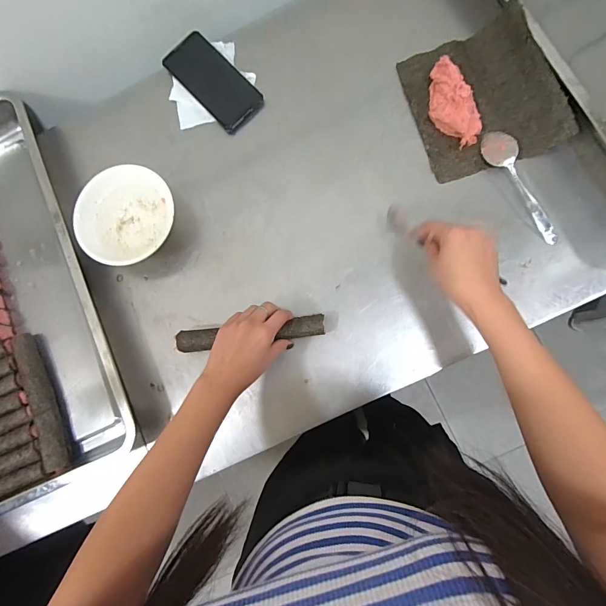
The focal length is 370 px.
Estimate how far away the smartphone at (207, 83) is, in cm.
57.4
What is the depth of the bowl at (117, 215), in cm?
54.5
